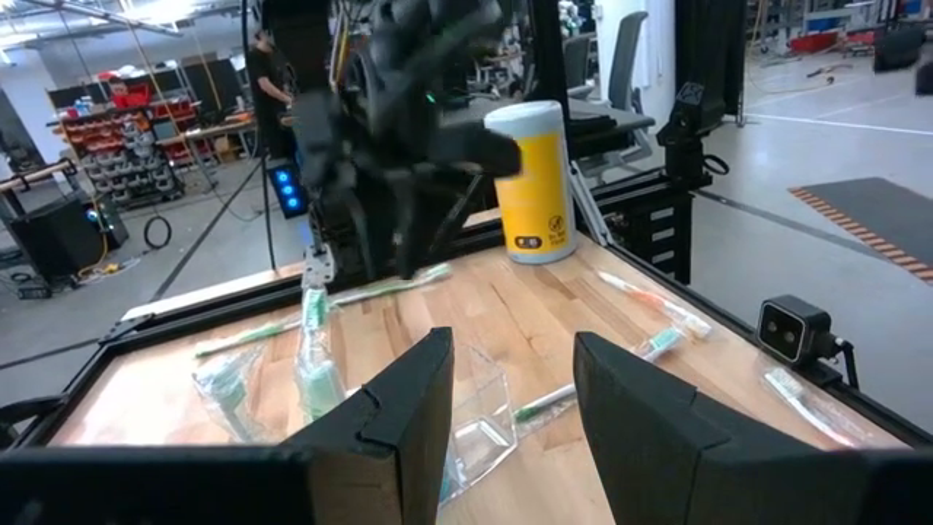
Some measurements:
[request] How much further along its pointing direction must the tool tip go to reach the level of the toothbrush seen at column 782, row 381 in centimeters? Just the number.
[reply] 23.9
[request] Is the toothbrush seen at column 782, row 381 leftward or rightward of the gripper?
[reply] right
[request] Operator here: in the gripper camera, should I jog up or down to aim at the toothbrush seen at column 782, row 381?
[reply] down
